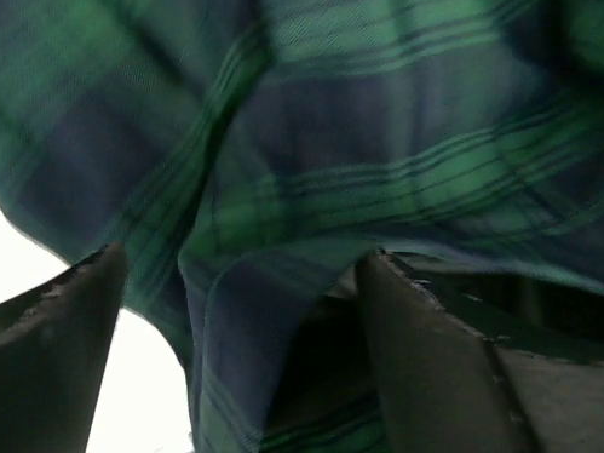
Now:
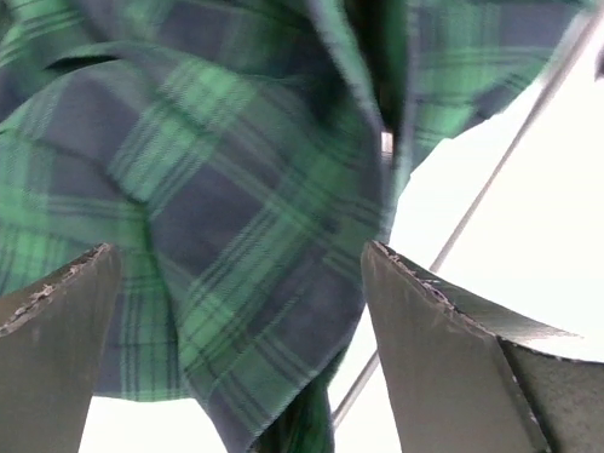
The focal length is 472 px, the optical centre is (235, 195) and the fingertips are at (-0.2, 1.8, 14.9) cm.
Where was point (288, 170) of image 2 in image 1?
[438, 146]
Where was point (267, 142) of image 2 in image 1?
[455, 104]
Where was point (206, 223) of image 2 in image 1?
[317, 129]
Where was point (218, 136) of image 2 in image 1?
[417, 57]
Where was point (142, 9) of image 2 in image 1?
out of view
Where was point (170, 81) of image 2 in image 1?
out of view
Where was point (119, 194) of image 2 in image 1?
[255, 36]
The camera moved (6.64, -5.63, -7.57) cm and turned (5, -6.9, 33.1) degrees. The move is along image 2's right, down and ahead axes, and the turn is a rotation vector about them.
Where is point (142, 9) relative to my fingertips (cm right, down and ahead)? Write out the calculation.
Same point in image 1: out of view, so can't triangulate
Depth by eye ≈ 29.0 cm
Right of the camera = (x - centre x) * depth / focal length = (142 - 235) * 29.0 / 472 = -5.7 cm
Down from the camera = (y - centre y) * depth / focal length = (9 - 195) * 29.0 / 472 = -11.4 cm
Offset = (right, down, depth) - fingertips = (-5.7, -11.4, 29.0) - (-0.2, 1.8, 14.9) = (-5.5, -13.2, 14.1) cm
If I closed now, would that point be between the fingertips? no
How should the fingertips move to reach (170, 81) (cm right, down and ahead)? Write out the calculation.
Same point in image 1: out of view, so can't triangulate
Depth by eye ≈ 24.2 cm
Right of the camera = (x - centre x) * depth / focal length = (170 - 235) * 24.2 / 472 = -3.3 cm
Down from the camera = (y - centre y) * depth / focal length = (81 - 195) * 24.2 / 472 = -5.8 cm
Offset = (right, down, depth) - fingertips = (-3.3, -5.8, 24.2) - (-0.2, 1.8, 14.9) = (-3.1, -7.6, 9.3) cm
If I closed now, would that point be between the fingertips? no
